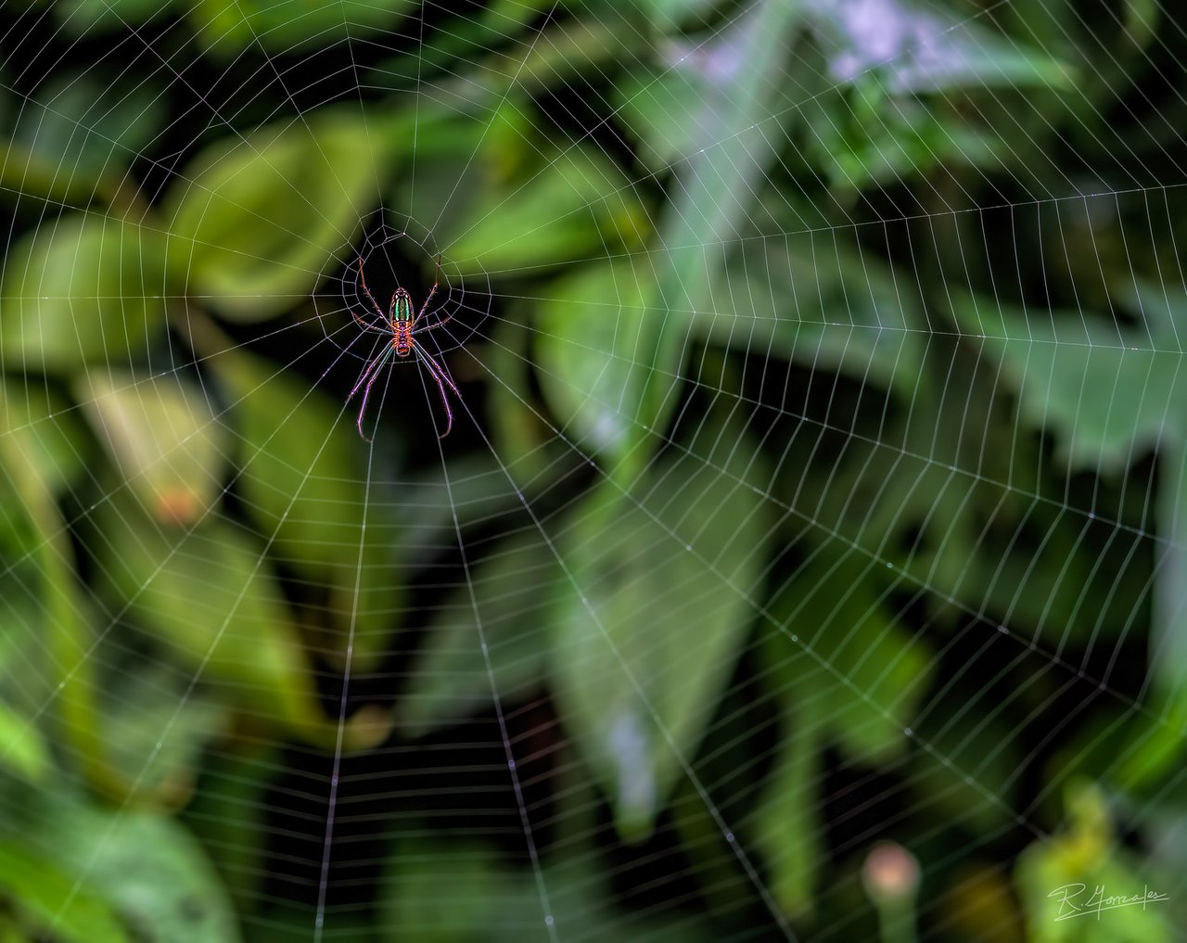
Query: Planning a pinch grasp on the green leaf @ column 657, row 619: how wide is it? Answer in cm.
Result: 2.7
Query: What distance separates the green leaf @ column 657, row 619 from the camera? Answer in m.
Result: 0.231
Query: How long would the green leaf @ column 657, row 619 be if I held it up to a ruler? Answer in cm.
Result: 6.0
